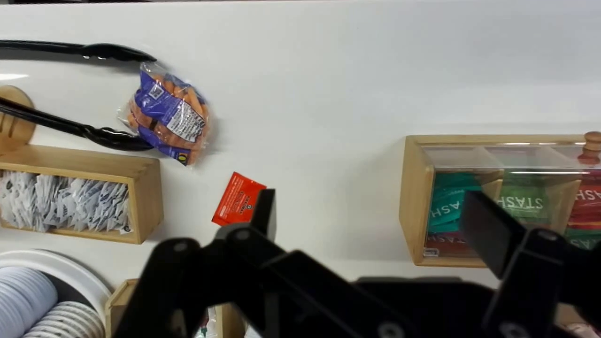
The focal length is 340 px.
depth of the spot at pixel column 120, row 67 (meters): 0.394
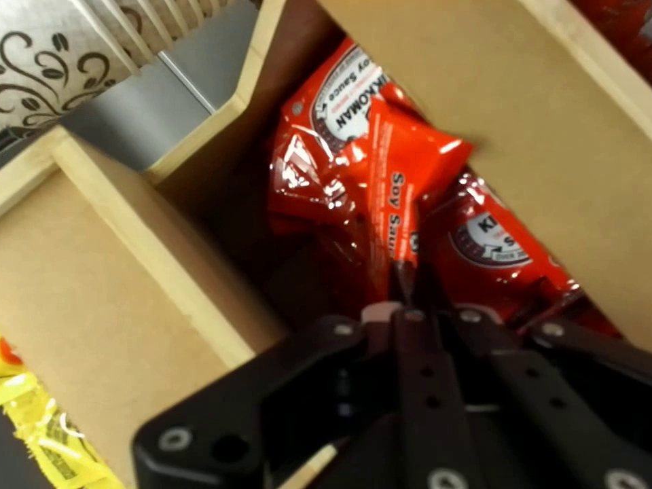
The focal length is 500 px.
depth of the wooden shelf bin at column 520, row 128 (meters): 0.137
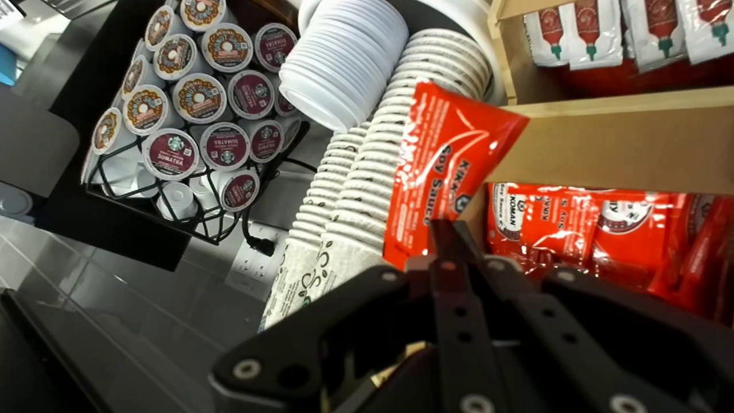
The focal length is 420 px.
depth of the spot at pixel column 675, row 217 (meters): 0.214
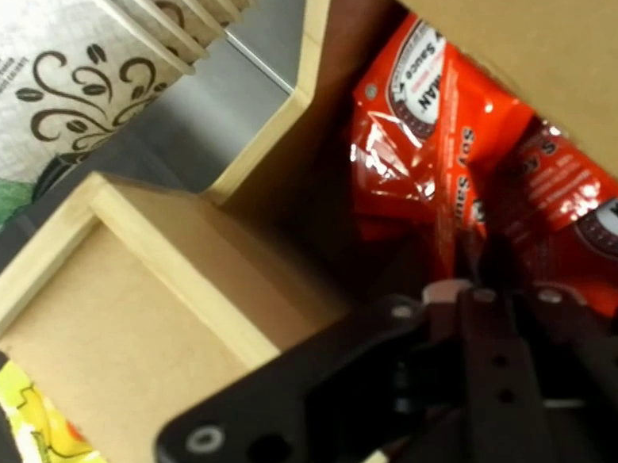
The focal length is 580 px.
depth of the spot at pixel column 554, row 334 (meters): 0.107
